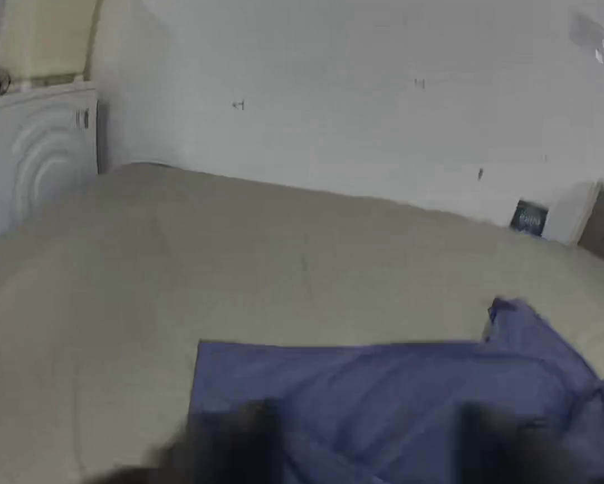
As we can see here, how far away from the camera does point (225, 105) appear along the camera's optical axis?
1.151 m

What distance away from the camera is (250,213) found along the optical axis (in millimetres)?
872

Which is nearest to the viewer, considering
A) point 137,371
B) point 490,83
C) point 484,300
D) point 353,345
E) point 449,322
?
point 137,371

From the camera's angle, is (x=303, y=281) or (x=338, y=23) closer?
(x=303, y=281)

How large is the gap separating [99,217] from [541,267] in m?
1.264

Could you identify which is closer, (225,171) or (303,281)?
(303,281)

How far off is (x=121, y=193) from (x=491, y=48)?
4.516 ft

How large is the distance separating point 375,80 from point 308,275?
2.694ft

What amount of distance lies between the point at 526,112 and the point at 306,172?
91.8cm

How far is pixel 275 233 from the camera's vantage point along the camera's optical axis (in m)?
0.759

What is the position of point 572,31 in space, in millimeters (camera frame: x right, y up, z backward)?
(1025, 930, -780)

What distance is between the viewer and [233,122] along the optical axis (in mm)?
1174

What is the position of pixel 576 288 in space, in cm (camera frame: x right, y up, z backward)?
(76.4, -11.8, -65.0)

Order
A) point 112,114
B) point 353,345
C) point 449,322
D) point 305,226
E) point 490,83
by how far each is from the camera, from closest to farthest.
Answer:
point 353,345 → point 449,322 → point 305,226 → point 490,83 → point 112,114

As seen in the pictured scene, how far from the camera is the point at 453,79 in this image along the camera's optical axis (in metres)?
0.987

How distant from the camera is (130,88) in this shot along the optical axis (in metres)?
1.160

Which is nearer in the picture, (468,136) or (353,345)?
(353,345)

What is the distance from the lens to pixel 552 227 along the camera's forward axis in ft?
3.714

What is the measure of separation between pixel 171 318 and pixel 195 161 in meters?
0.945

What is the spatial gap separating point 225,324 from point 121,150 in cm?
120.5

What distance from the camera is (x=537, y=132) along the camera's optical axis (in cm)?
99.4

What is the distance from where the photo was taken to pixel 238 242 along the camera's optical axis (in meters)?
0.697

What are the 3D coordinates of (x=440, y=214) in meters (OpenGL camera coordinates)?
(0.518, 0.113, -1.120)
